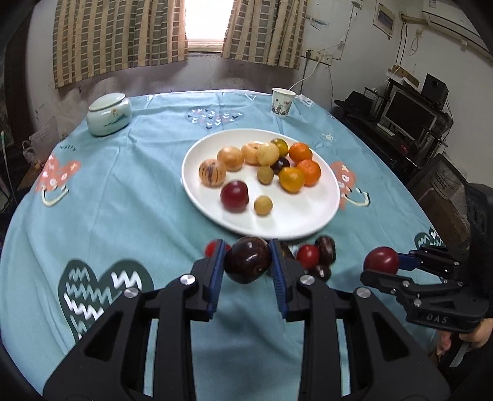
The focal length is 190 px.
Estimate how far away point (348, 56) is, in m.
0.960
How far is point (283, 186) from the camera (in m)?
0.291
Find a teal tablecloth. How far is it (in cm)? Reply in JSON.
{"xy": [123, 191], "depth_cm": 26.0}
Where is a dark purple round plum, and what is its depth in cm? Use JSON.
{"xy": [247, 260], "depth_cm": 10.4}
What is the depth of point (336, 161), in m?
0.400
